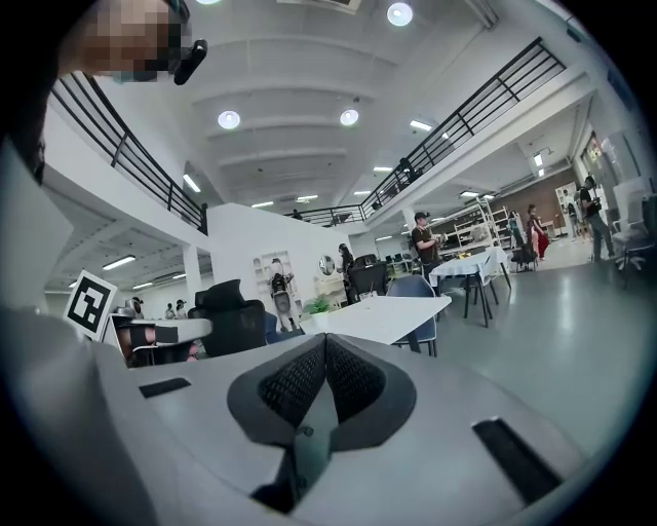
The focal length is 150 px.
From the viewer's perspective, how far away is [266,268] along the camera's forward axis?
144.16 inches

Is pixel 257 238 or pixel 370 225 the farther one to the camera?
pixel 370 225

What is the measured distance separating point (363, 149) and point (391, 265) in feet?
19.099

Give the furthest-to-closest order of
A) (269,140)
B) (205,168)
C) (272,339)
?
(269,140)
(205,168)
(272,339)

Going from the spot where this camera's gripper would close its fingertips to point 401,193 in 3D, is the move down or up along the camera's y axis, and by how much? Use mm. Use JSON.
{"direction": "up", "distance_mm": 1934}

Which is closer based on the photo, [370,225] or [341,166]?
[370,225]

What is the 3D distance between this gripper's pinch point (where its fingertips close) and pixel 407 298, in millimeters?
1001

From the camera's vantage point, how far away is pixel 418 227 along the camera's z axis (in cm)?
235.7

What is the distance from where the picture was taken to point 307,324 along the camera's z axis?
0.949 meters

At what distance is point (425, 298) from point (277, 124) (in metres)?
5.861

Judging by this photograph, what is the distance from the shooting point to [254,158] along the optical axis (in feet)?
15.864

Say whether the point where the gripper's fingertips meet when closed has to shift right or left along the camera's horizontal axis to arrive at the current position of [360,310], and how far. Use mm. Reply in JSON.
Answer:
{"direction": "right", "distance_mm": 222}

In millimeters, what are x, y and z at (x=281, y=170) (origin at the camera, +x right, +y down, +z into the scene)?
(-1978, -3817, 5890)

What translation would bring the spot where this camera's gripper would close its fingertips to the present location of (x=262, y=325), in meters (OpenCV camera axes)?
(-0.331, 0.280, 0.617)

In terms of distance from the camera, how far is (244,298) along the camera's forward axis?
3.414 m

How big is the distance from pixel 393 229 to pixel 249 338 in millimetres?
7690

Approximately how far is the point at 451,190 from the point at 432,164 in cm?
117.5

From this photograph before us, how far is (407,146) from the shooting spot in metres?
5.231

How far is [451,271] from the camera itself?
149.7 cm

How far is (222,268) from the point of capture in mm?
3444

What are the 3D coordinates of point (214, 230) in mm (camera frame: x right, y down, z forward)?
(-3034, -779, 3531)

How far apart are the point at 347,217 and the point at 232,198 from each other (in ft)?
17.461

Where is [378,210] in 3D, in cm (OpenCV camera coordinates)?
(173.8, -174.2, 512.6)

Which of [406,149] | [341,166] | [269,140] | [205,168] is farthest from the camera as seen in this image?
[341,166]

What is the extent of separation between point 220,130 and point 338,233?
4871 mm

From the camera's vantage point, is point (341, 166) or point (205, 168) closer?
point (205, 168)

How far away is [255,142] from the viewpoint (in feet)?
13.743
